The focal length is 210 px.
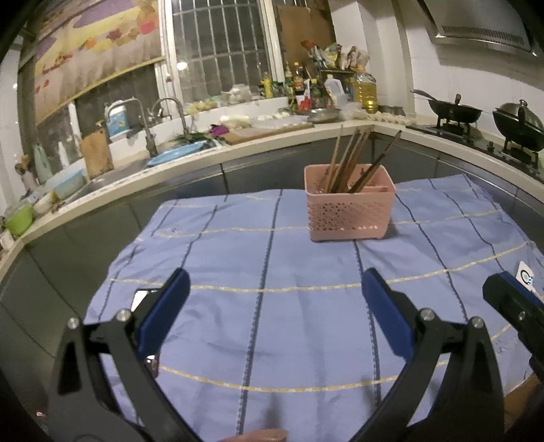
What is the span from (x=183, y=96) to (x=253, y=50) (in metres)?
0.617

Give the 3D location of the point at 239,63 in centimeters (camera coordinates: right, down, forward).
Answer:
(-25.8, -107.9, 119.5)

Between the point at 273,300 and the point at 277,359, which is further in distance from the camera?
the point at 273,300

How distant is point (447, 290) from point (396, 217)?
0.718ft

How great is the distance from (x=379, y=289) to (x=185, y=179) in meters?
0.728

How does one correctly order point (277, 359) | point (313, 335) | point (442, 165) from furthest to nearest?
1. point (442, 165)
2. point (313, 335)
3. point (277, 359)

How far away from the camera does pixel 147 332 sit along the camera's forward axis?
6.1 cm

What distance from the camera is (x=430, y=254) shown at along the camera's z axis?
0.312 metres

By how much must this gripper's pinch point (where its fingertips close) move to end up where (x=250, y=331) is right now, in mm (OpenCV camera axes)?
(-35, 126, 126)

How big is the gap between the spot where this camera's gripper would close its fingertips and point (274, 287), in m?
0.205

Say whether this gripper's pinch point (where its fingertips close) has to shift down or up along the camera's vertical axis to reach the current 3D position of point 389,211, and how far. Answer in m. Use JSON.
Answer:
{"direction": "up", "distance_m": 0.040}

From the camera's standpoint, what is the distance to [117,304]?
0.941 feet

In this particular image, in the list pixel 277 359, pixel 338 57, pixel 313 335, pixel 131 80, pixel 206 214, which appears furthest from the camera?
pixel 338 57

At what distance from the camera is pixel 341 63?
1048 millimetres

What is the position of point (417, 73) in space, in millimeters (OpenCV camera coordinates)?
(917, -921, 890)

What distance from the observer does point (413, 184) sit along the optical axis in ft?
1.767

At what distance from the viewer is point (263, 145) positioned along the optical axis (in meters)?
0.746

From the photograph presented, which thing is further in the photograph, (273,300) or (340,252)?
(340,252)

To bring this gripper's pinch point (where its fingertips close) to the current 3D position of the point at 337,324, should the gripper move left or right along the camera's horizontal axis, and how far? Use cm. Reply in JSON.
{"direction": "right", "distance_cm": 8.5}

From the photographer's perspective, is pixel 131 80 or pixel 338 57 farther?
pixel 338 57

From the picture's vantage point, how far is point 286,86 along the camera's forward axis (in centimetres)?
118.5

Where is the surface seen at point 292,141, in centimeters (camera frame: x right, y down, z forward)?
(6.5, -28.6, 78.0)

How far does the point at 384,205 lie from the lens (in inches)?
13.24

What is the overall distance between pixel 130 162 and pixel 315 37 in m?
1.504

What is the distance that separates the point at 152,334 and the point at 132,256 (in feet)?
1.448

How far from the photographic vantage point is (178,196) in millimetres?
701

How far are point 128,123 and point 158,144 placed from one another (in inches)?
10.27
